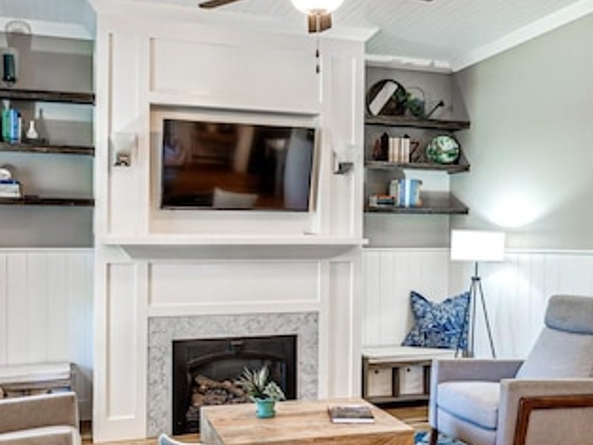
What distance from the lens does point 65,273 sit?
554cm

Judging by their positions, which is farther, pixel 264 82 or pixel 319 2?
pixel 264 82

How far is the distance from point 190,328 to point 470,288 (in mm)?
2202

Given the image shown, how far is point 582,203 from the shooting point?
4.71 meters

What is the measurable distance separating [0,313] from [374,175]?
2894 millimetres

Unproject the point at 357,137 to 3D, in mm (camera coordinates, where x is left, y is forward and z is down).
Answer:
(-438, 5523, -594)

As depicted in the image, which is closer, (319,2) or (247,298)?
(319,2)

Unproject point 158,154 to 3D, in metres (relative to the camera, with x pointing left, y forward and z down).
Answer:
(0.88, 5.21, -0.43)

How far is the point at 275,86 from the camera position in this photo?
17.7 feet

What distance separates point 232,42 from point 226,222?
1.18 meters

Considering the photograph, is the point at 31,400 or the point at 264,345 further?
the point at 264,345

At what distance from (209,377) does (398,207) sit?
6.34 feet

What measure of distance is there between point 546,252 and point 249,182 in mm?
2063

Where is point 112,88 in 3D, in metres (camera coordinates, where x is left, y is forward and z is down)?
(1.13, 5.11, -0.82)

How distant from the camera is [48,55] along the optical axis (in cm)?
566

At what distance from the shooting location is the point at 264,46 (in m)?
5.38

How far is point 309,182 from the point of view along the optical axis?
5.42 metres

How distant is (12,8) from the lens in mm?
5320

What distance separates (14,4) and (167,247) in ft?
5.80

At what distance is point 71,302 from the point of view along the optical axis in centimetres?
552

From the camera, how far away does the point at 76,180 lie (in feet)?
18.5
